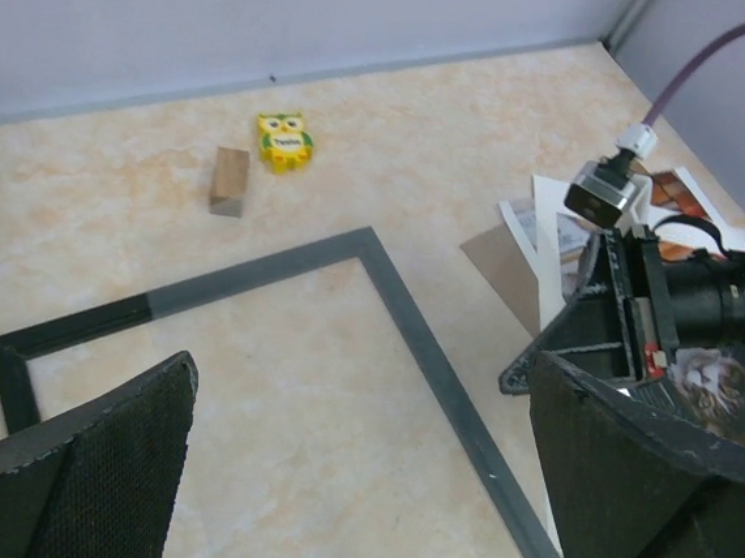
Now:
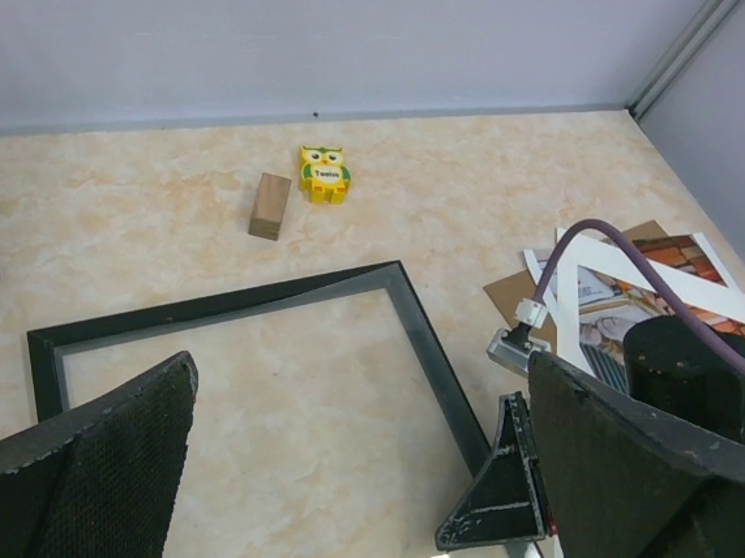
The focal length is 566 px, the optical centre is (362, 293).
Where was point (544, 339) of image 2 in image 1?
[525, 293]
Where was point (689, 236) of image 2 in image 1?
[671, 172]
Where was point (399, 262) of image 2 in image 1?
[371, 228]
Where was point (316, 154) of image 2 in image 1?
[274, 122]
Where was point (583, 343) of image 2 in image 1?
[566, 294]
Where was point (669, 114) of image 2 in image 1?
[646, 42]
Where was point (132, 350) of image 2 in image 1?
[98, 347]
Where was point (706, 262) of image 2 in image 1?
[690, 197]
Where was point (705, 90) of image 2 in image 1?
[681, 15]
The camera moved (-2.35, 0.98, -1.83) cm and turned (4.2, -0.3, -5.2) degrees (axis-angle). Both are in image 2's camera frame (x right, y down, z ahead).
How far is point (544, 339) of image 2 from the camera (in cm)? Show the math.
Same point in image 1: (525, 293)
Lens distortion: small
Corrected for the turn = (525, 293) rotated by (-4.2, 0.3, 5.2) degrees = (526, 350)
Shift in x = 526 - 544 = -18 px
Pixels from centre = 526 - 362 = 164 px
Depth = (focal length * move right - pixels from centre * move ahead) / shift = (566 * (-2.35) - 164 * (-1.83)) / (-18) = (-1330.1 - (-300.12)) / (-18) = -1029.98 / (-18) = 57.2 cm
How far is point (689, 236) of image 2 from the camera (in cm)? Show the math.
Same point in image 1: (671, 172)
Lens distortion: small
Corrected for the turn = (671, 172) rotated by (-4.2, 0.3, 5.2) degrees = (679, 243)
Shift in x = 679 - 689 = -10 px
Pixels from centre = 679 - 362 = 317 px
Depth = (focal length * move right - pixels from centre * move ahead) / shift = (566 * (-2.35) - 317 * (-1.83)) / (-10) = (-1330.1 - (-580.11)) / (-10) = -749.99 / (-10) = 75.0 cm
